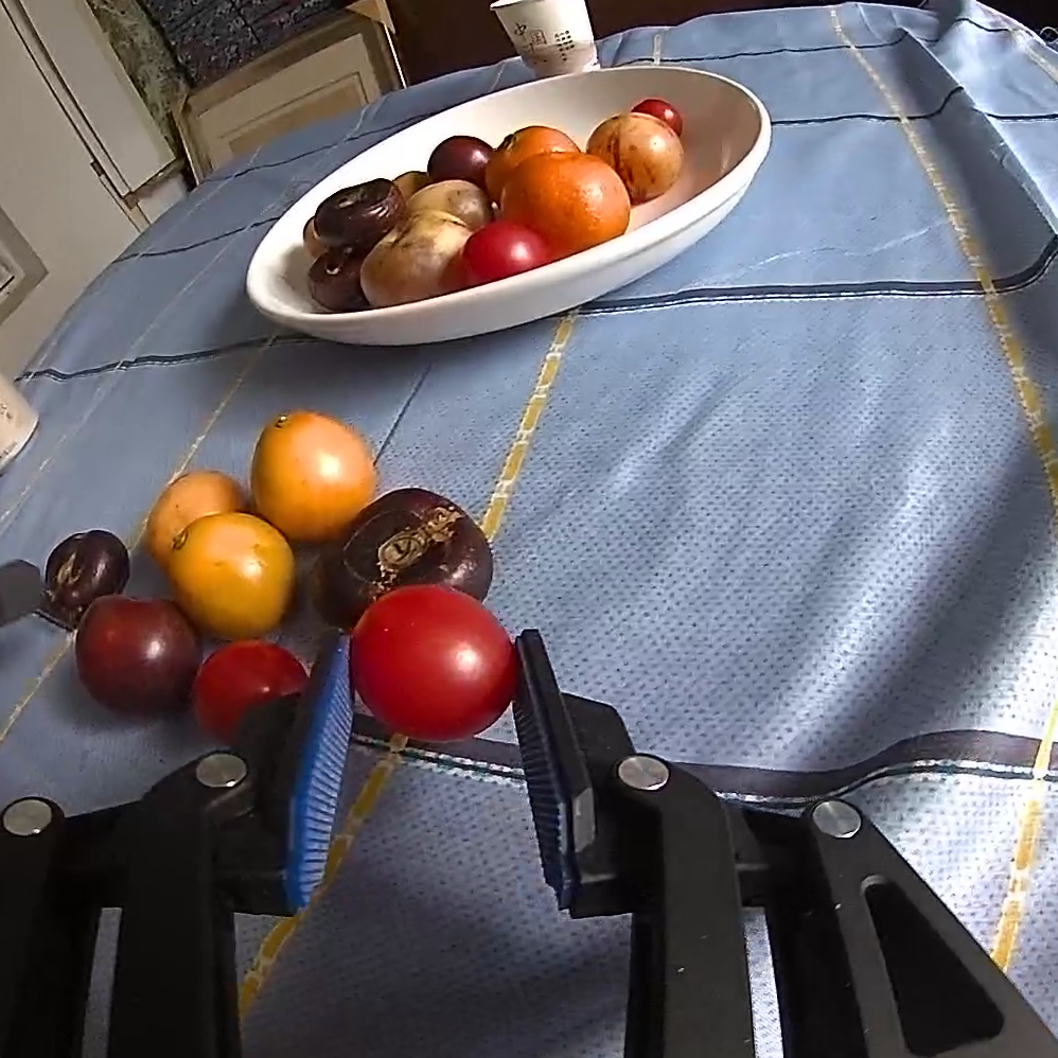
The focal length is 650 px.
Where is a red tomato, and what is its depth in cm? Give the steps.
Pixel: (431, 660)
Opposite edges: (350, 663), (515, 663)
Apparent size = 515 - 350 = 165 px
Real size ≈ 3.0 cm
Distance = focal length · real size / apparent size = 650 · 3.0 / 165 = 11.8 cm
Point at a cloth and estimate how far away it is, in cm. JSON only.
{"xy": [856, 452], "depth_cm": 14.7}
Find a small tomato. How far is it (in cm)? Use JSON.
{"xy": [241, 682], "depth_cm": 14.9}
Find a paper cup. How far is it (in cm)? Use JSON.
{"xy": [545, 28], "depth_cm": 38.7}
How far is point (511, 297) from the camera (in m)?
0.196
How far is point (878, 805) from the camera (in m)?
0.086
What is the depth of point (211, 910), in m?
0.055
